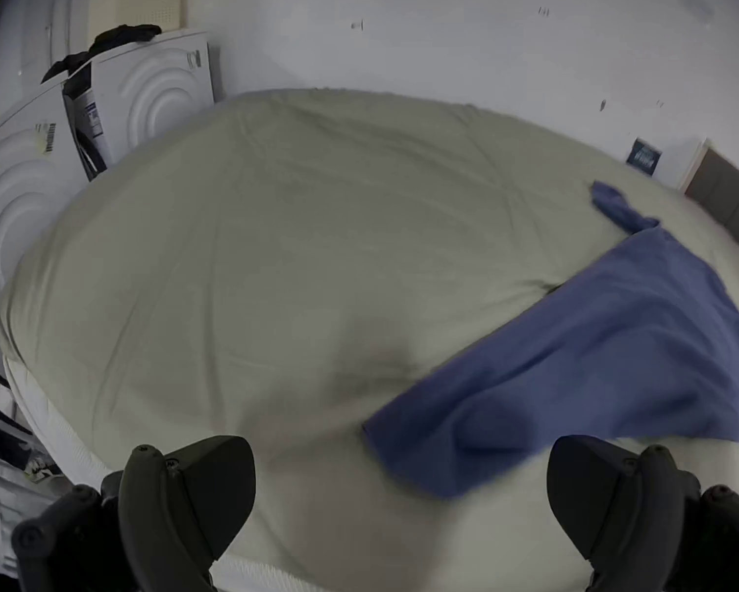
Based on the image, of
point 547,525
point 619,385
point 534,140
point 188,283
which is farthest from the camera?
point 534,140

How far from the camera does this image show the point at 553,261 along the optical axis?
0.703 ft

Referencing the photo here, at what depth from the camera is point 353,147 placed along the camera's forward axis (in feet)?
1.169

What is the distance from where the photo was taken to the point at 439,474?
0.377ft

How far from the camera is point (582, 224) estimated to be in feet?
0.834

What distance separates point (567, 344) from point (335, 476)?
17.0 cm

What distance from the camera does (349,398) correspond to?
151 millimetres

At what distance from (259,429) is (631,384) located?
252mm

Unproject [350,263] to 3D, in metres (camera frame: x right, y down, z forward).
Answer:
(-0.015, -0.025, 0.216)

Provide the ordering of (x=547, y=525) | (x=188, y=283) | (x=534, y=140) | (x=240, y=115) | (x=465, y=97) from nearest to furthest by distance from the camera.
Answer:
(x=547, y=525) < (x=188, y=283) < (x=534, y=140) < (x=240, y=115) < (x=465, y=97)

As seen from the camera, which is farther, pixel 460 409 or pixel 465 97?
pixel 465 97

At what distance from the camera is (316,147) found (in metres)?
0.362

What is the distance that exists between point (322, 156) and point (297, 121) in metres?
0.198

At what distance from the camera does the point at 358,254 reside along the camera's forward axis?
0.223 m

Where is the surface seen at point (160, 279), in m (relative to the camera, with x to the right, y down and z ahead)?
(-0.196, -0.017, 0.215)

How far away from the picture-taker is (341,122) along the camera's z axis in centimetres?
43.4

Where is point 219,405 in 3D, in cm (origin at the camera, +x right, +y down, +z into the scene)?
(-9.3, 6.5, 14.7)

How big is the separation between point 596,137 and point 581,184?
846mm

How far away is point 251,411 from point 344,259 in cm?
13.0

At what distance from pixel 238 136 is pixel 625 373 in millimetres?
631

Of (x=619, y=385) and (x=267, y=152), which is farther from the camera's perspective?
(x=267, y=152)

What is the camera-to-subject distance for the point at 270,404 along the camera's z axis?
0.149 metres
